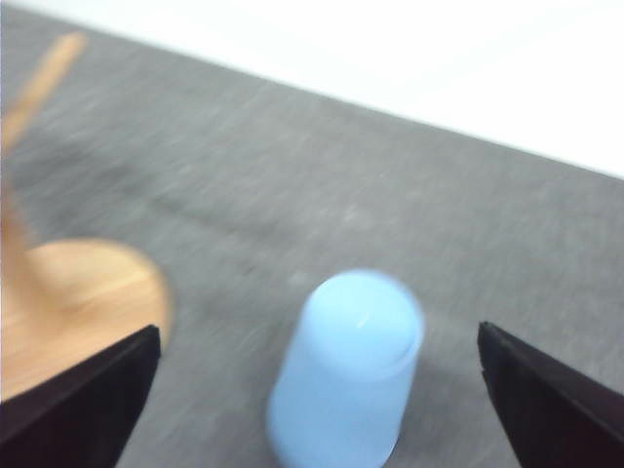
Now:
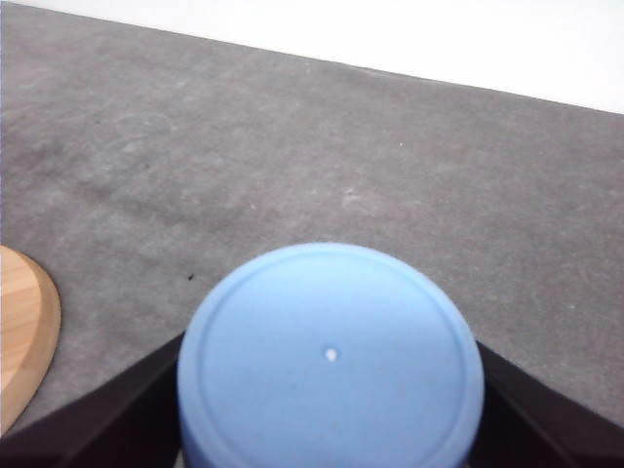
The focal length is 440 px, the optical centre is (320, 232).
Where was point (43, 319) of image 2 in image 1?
[163, 297]
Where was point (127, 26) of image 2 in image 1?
[156, 50]
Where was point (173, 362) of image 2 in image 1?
on the gripper
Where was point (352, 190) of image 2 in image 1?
[351, 209]
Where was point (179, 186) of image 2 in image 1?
[229, 203]
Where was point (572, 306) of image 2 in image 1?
[488, 294]
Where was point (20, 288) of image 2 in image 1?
[144, 277]
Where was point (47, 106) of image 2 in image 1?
[110, 129]
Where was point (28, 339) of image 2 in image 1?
[159, 310]
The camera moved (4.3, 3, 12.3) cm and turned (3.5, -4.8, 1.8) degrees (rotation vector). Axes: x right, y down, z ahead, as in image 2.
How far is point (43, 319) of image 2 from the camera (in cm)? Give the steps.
Same point in image 1: (163, 297)
Lens distortion: small
Corrected for the turn = (163, 297) rotated by (-3.5, 4.8, -1.8) degrees = (204, 327)
Shift in x = 204 - 43 = 161 px
Pixels from centre = 204 - 320 = -116 px
Depth = (focal length * move right - pixels from centre * move ahead) / shift = (440 * 4.3 - (-116) * 12.3) / 161 = (1892 - (-1426.8)) / 161 = 3318.8 / 161 = 20.6 cm
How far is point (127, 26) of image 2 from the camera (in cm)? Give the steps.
Same point in image 1: (156, 50)
Lens distortion: small
Corrected for the turn = (156, 50) rotated by (-3.5, 4.8, -1.8) degrees = (195, 90)
Shift in x = 195 - 127 = 68 px
Pixels from centre = 195 - 320 = -125 px
Depth = (focal length * move right - pixels from centre * move ahead) / shift = (440 * 4.3 - (-125) * 12.3) / 68 = (1892 - (-1537.5)) / 68 = 3429.5 / 68 = 50.4 cm
